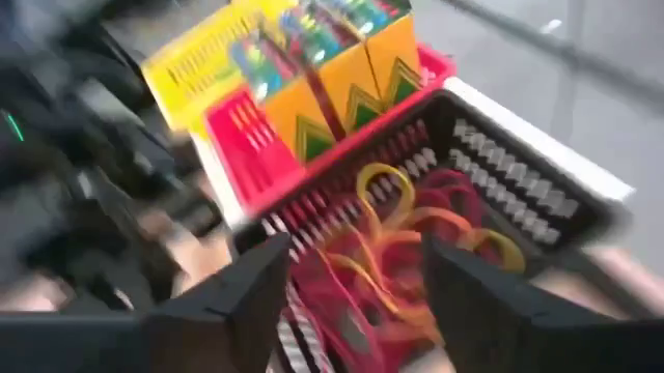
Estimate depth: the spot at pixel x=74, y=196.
21 cm
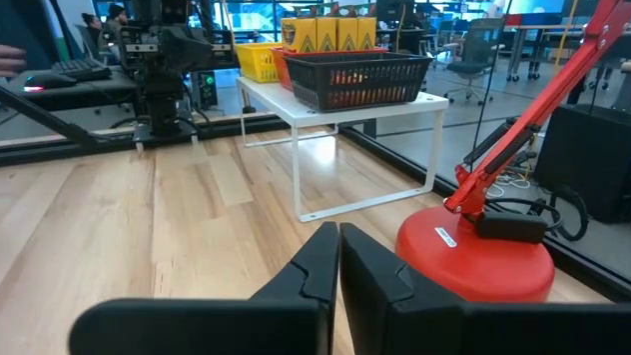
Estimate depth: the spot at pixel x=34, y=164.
58 cm
